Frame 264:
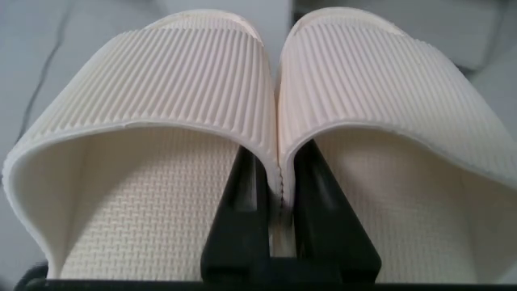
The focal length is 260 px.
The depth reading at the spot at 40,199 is 11 centimeters.
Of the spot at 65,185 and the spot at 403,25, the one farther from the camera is the spot at 403,25.
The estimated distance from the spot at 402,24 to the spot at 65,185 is 52 centimeters.
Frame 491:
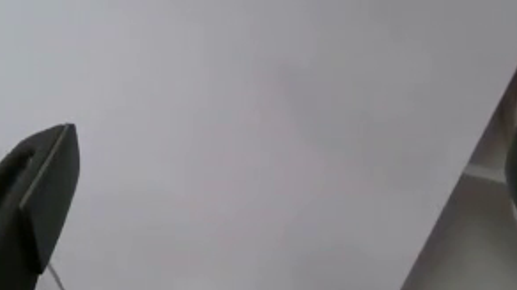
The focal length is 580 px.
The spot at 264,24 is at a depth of 25 centimeters.
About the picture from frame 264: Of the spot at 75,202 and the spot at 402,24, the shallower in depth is the spot at 75,202.
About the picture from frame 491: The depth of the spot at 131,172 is 35 centimeters.
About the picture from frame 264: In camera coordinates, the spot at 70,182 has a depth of 12 centimeters.
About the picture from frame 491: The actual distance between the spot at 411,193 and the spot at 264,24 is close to 13 centimeters.
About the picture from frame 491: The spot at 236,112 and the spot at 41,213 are 19 centimeters apart.
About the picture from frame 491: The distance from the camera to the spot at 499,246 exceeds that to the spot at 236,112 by 32 centimeters.
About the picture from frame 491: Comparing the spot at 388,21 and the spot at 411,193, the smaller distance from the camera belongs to the spot at 388,21.
